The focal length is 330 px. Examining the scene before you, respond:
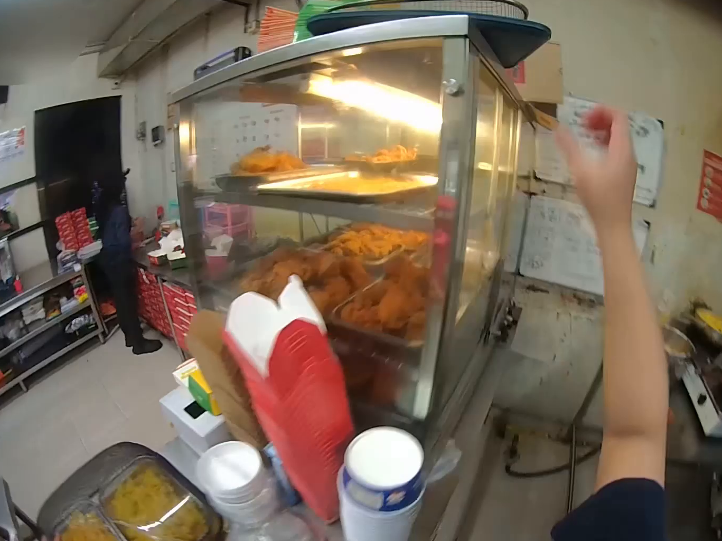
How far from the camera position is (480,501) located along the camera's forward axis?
1.161 meters

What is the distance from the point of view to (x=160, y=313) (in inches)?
80.94

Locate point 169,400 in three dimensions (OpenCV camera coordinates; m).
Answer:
(-0.480, 0.312, 0.658)

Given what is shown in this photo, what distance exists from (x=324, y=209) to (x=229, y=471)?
0.511m

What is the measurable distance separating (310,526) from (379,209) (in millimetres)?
589

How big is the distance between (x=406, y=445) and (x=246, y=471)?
315 mm

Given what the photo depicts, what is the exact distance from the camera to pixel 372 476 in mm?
361

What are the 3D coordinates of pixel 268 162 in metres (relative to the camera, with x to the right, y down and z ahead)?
(-0.187, -0.220, 0.616)

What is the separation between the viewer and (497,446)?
1.435 meters

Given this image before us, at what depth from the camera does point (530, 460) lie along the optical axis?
131.5 centimetres

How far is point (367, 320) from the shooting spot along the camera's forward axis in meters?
0.527

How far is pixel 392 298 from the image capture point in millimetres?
519

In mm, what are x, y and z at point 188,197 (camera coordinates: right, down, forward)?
(-373, -160, 621)

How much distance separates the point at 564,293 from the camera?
4.296ft

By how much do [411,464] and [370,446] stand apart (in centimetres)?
6.2

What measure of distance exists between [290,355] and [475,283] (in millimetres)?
413

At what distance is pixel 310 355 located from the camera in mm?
356
